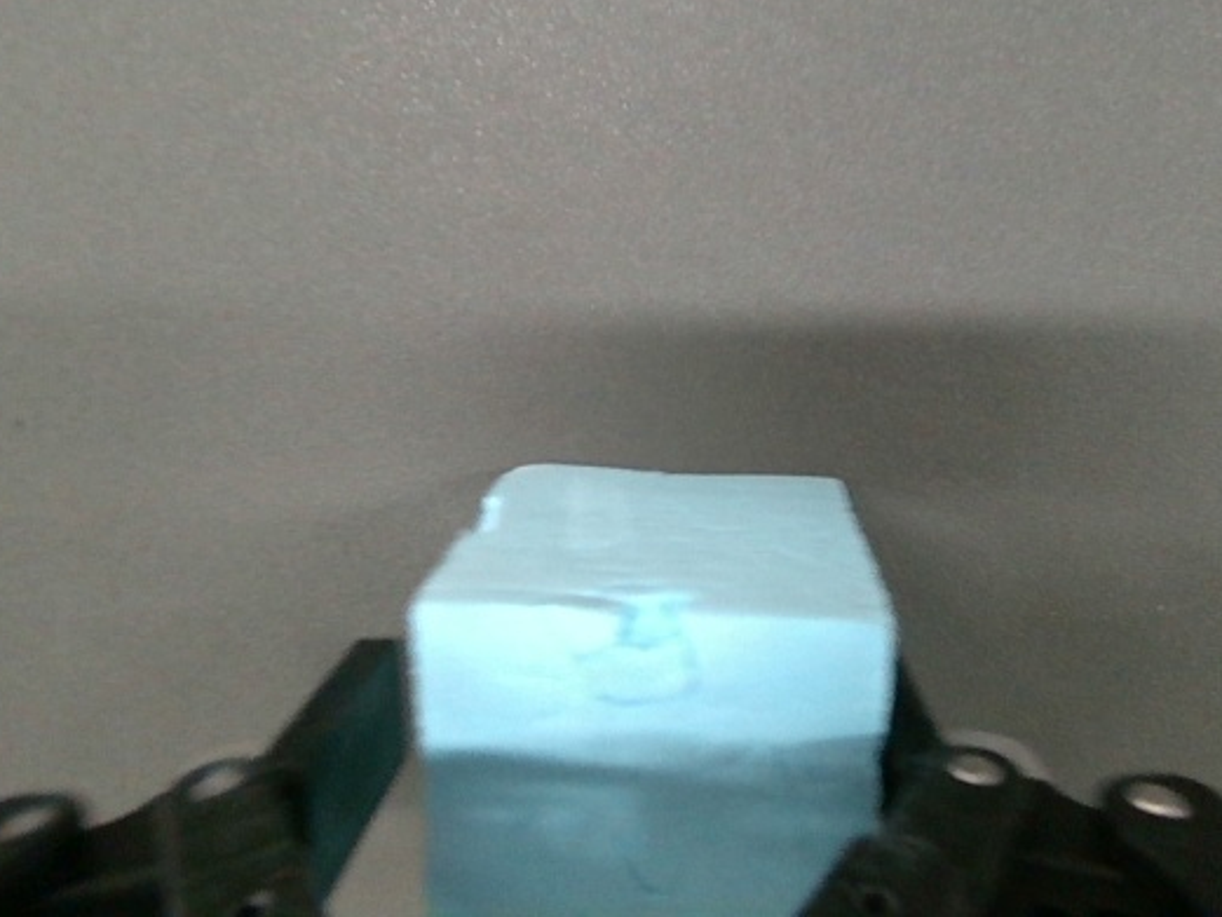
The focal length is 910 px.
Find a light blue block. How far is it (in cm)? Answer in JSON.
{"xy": [655, 657], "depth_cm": 11.0}
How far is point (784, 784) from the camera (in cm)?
11.3
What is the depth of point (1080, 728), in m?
0.170
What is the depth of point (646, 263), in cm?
15.8
